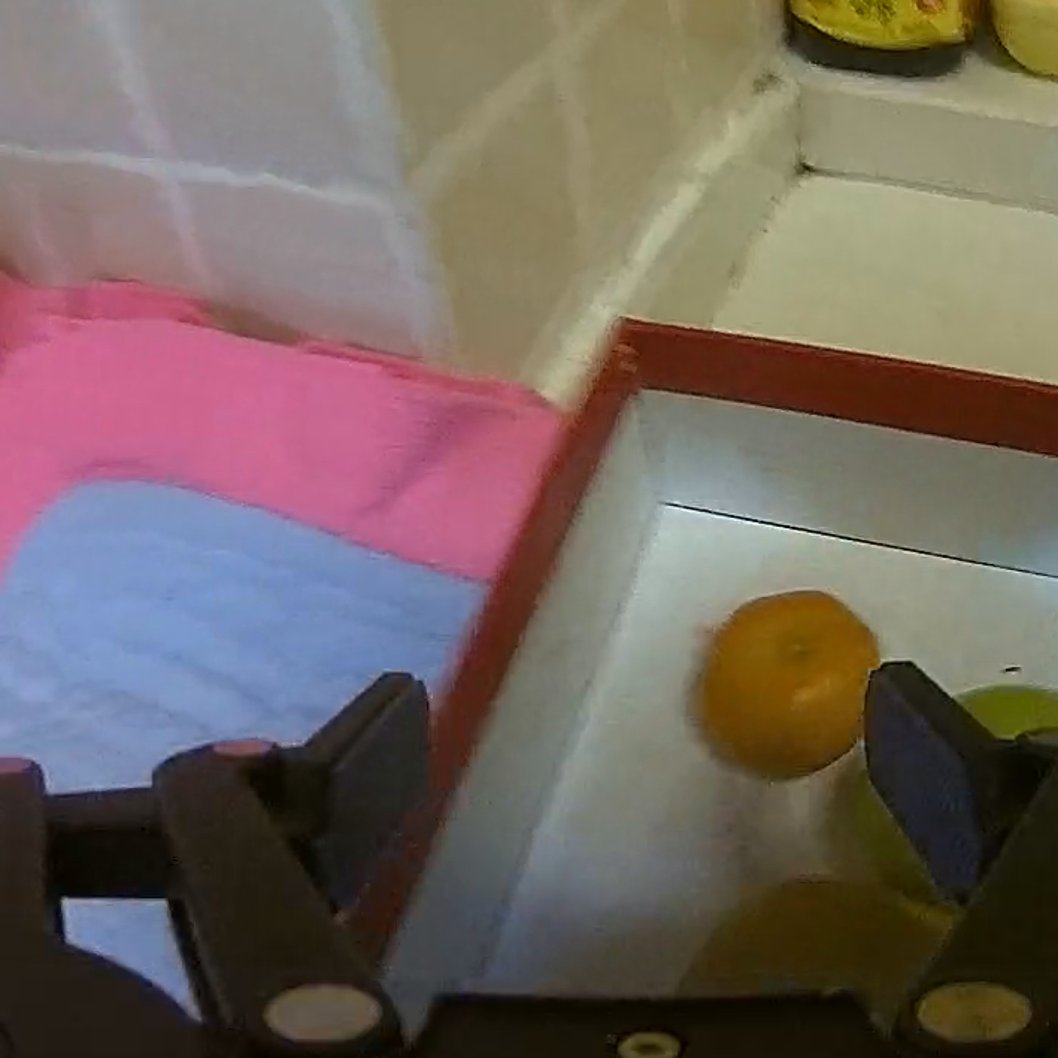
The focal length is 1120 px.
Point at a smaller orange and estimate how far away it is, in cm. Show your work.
Position in the image: (787, 669)
Edge pixels: (761, 777), (808, 591)
Span in pixels = √((808 − 761)² + (777 − 591)²) = 192 px
Physical span ≈ 4.1 cm
Distance = focal length × physical span ÷ span in pixels = 1120 × 4.1 ÷ 192 = 23.9 cm
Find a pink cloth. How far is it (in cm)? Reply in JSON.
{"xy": [32, 393], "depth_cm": 28.4}
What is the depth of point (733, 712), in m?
0.229
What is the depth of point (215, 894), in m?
0.072
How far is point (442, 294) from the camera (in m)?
0.269
